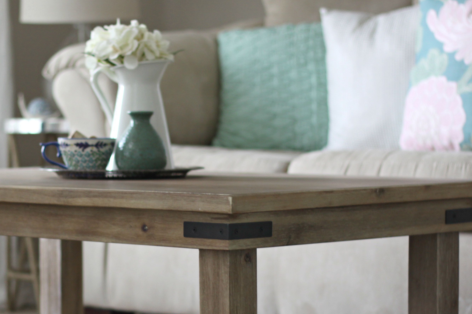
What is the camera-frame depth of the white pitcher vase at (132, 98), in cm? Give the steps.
Edge pixels: (167, 59), (167, 168)
Real size across the line of sight ≈ 21.1 cm
Apparent size = 168 − 59 = 109 px
Focal length ≈ 1740 px
Distance from the camera = focal length × real size / apparent size = 1740 × 21.1 / 109 = 336.8 cm
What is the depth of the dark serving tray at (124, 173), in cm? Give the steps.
Edge pixels: (48, 170), (201, 168)
Real size across the line of sight ≈ 28.1 cm
Apparent size = √((201 − 48)² + (170 − 168)²) = 153 px
Distance from the camera = focal length × real size / apparent size = 1740 × 28.1 / 153 = 319.6 cm
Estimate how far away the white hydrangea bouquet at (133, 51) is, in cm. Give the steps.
Edge pixels: (87, 68), (166, 40)
Real size across the line of sight ≈ 16.1 cm
Apparent size = √((166 − 87)² + (68 − 40)²) = 84 px
Distance from the camera = focal length × real size / apparent size = 1740 × 16.1 / 84 = 333.5 cm
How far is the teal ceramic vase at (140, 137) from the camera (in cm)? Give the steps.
Edge pixels: (139, 110), (139, 170)
Real size across the line of sight ≈ 10.9 cm
Apparent size = 170 − 110 = 60 px
Distance from the camera = focal length × real size / apparent size = 1740 × 10.9 / 60 = 316.1 cm
